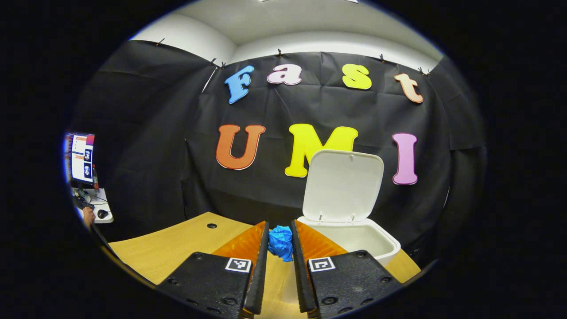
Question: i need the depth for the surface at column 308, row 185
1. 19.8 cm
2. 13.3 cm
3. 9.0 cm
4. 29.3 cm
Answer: 4. 29.3 cm

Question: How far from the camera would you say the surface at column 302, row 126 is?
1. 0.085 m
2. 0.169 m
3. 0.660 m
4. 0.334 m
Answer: 3. 0.660 m

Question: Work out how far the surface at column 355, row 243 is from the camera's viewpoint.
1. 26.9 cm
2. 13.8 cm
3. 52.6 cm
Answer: 1. 26.9 cm

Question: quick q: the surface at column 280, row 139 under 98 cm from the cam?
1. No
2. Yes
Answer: 2. Yes

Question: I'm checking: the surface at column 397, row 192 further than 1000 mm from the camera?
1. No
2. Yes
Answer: 1. No

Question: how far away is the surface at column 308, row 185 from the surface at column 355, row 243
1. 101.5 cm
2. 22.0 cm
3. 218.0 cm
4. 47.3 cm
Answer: 2. 22.0 cm

